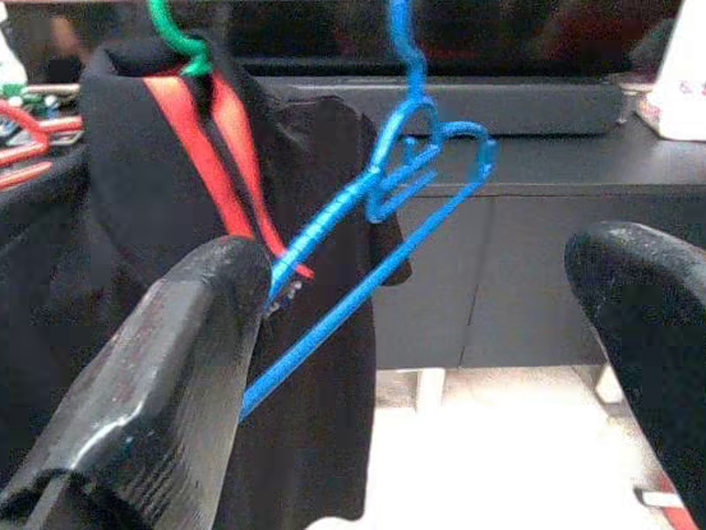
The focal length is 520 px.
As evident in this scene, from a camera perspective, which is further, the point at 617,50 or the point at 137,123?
the point at 617,50

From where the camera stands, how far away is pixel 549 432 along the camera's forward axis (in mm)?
1043

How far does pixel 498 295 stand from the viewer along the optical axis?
0.792m

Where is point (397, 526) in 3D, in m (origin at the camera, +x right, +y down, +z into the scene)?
(0.075, 0.440, 0.873)

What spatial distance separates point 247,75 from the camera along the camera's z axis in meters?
0.264

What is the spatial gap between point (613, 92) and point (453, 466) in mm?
702

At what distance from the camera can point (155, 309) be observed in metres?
0.068

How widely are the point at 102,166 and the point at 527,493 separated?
0.940 m

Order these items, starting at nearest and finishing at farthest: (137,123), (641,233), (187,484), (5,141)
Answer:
1. (187,484)
2. (641,233)
3. (137,123)
4. (5,141)

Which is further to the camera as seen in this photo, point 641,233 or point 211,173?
point 211,173

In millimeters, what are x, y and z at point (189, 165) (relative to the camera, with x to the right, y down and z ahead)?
(-79, -48, 246)

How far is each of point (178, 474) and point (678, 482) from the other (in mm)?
69

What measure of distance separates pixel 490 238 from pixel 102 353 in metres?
0.702

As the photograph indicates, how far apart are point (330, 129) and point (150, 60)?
4.95 inches

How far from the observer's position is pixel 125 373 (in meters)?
0.060

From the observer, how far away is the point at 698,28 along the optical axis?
3.094 feet

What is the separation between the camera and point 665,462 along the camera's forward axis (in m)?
0.079

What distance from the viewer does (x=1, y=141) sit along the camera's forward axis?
0.733 metres

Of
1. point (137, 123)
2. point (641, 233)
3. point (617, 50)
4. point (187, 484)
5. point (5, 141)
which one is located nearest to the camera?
point (187, 484)

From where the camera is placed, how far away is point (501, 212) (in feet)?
2.329

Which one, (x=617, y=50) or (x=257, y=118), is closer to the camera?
(x=257, y=118)

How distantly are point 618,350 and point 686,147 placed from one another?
0.939m

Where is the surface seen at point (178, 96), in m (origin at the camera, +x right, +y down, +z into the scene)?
(-0.081, -0.078, 0.233)
